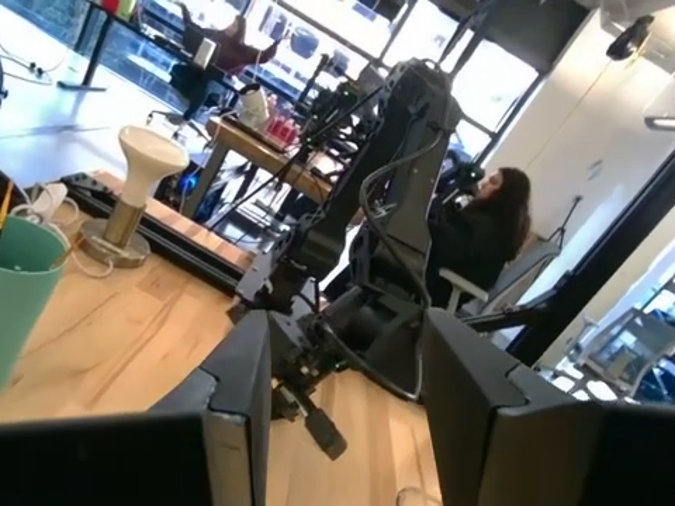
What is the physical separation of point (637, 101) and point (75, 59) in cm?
503.0

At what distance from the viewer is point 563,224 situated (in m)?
4.481

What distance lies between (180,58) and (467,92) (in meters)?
2.635

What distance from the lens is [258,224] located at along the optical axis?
3086 millimetres

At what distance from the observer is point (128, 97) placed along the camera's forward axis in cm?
410.6

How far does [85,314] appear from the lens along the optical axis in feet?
1.586

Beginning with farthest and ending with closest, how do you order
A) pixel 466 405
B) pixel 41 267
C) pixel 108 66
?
pixel 108 66 > pixel 41 267 > pixel 466 405

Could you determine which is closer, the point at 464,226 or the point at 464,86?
the point at 464,226

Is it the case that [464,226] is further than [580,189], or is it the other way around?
[580,189]

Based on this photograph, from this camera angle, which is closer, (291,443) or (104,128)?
(291,443)

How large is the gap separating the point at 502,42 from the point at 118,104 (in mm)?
3627

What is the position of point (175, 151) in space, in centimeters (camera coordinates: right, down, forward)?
(-22.0, -13.8, 60.0)

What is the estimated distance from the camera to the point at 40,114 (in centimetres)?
307.6

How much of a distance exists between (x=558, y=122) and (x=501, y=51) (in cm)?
84.4

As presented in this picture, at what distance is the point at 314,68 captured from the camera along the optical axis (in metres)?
4.006

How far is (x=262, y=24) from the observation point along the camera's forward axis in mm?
3920

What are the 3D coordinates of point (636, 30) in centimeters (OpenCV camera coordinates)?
(245.8, -184.2, 397.9)

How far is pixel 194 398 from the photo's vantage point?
6.5cm

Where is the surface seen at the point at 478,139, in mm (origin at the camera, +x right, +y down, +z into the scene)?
(1340, -1081, 4492)

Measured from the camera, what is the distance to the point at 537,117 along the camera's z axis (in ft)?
14.290

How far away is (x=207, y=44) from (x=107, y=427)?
13.715 feet

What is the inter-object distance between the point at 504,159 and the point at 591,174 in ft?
2.541

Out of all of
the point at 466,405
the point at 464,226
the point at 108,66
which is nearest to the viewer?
the point at 466,405
